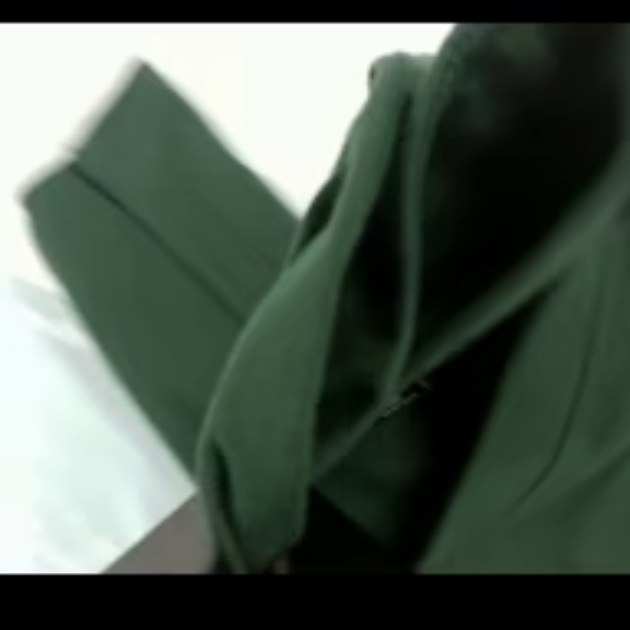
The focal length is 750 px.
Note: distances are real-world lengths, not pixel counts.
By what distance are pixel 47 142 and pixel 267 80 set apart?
133 millimetres

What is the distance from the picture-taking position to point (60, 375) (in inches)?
15.78

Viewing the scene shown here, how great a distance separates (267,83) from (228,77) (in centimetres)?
2.2

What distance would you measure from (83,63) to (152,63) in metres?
0.04

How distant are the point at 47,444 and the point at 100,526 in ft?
0.18

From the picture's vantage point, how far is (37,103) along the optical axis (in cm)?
41.1

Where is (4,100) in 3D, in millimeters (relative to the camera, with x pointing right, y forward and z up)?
(-176, 420, 123)

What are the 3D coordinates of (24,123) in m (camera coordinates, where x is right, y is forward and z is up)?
(-0.163, 0.414, 0.108)

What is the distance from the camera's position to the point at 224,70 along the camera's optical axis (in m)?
0.37

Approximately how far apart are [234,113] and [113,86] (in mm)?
73

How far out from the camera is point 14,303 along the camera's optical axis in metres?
0.41

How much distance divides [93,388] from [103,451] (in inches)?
1.33

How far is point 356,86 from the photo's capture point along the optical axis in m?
0.35

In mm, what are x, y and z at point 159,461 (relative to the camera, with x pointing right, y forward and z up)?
(-80, 377, -75)

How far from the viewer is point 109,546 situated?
0.39 m

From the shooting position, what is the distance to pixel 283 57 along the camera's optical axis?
363mm

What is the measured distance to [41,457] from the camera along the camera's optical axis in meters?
0.40

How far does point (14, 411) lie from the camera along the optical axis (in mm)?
411
